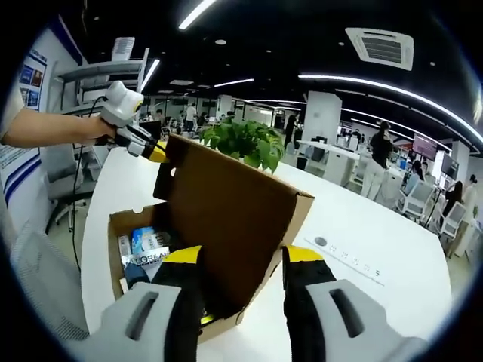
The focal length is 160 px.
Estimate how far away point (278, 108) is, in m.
5.675
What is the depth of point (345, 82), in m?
3.245
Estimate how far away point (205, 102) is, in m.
5.967
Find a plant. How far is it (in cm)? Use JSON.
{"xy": [249, 139], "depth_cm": 60.2}
